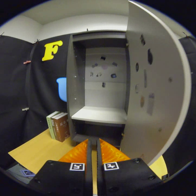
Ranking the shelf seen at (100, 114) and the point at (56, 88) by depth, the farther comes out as the point at (56, 88).
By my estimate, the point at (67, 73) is 0.464m from the camera.
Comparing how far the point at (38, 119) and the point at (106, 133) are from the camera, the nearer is the point at (106, 133).
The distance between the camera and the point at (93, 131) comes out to 0.646m.
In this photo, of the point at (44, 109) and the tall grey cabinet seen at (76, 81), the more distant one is the point at (44, 109).
